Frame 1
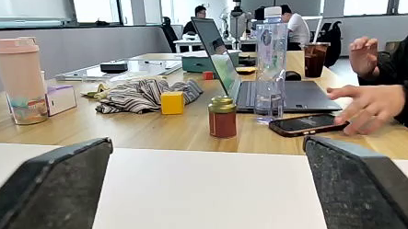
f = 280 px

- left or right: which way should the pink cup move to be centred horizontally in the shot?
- Right.
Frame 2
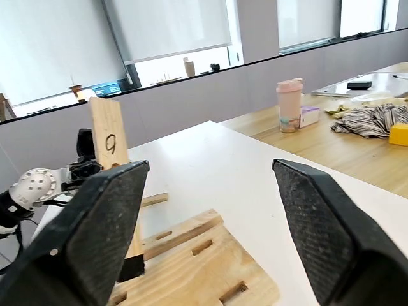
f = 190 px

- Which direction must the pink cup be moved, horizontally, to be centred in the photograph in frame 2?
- Left.
